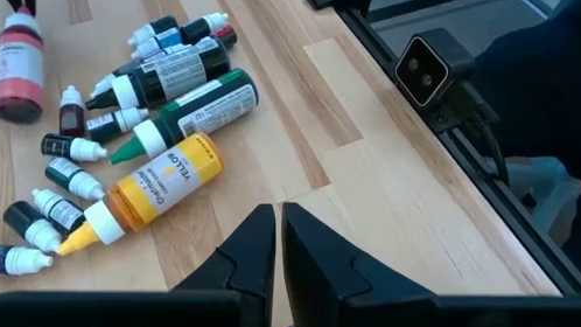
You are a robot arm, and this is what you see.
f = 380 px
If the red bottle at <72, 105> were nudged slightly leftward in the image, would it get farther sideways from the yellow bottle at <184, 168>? yes
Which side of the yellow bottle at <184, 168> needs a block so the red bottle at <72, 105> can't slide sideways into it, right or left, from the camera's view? left
